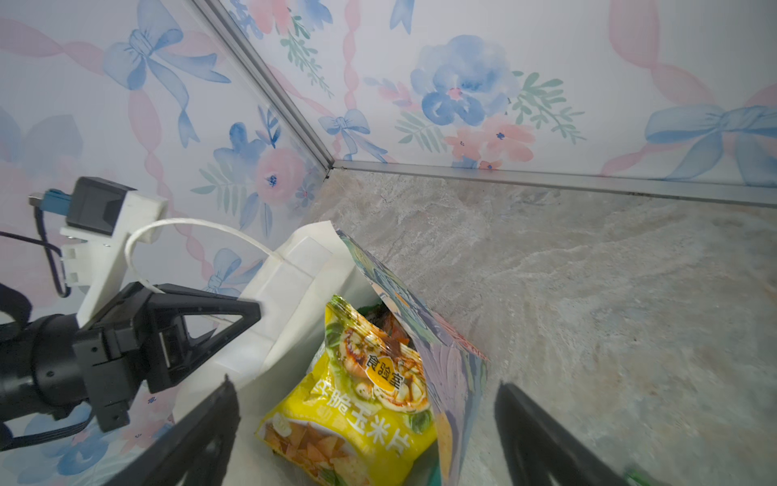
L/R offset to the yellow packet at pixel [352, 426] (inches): left by 0.4
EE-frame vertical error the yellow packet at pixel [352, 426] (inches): down by 4.6
